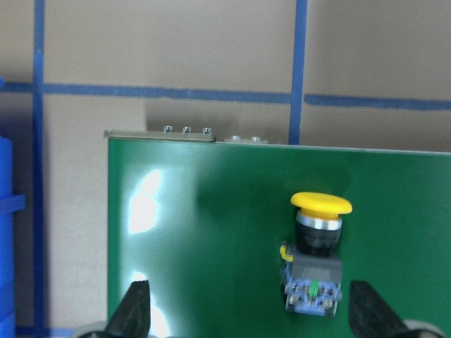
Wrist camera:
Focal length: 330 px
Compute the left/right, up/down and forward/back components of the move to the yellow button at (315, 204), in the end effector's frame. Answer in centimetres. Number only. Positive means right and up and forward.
[4.8, 2.6, 7.1]

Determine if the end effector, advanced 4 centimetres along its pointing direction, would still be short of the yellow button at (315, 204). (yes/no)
yes

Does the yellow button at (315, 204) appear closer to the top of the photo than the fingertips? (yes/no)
yes

